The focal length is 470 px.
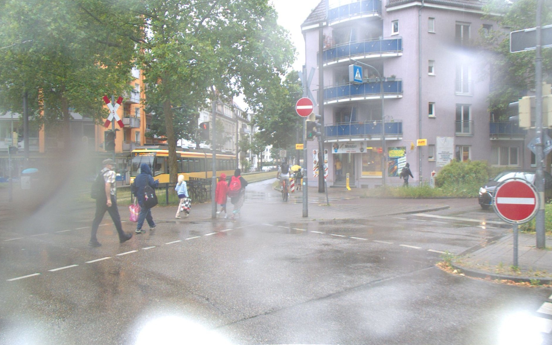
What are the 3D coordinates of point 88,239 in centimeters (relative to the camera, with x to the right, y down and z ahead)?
(-432, 148, 1092)

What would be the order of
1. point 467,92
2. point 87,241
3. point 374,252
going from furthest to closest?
point 467,92, point 87,241, point 374,252

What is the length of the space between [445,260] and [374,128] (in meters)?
26.2

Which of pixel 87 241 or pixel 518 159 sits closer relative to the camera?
pixel 87 241

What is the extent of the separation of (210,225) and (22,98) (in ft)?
99.2

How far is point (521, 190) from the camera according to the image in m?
7.08

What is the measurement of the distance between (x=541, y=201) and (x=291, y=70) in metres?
9.49

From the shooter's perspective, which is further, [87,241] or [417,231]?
[87,241]

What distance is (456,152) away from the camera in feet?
24.3

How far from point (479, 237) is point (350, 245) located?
2.76m

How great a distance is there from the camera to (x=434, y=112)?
3239 centimetres

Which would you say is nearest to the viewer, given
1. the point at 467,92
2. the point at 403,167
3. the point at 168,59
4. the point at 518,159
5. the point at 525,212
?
the point at 525,212

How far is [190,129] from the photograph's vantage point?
53509mm

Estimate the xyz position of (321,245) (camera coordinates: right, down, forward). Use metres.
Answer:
(0.91, 1.39, 9.47)

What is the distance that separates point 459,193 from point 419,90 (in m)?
26.0

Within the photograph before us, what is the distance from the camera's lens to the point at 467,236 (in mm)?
7280

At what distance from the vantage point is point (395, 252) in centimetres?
766

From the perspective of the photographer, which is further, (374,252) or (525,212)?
(374,252)

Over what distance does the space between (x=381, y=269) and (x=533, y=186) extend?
2548 millimetres

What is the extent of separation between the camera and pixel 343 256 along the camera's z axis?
817 cm

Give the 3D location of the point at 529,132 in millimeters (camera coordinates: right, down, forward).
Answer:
(19045, -2899, 35258)

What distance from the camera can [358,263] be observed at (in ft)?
25.1

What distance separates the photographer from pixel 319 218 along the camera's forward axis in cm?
1470
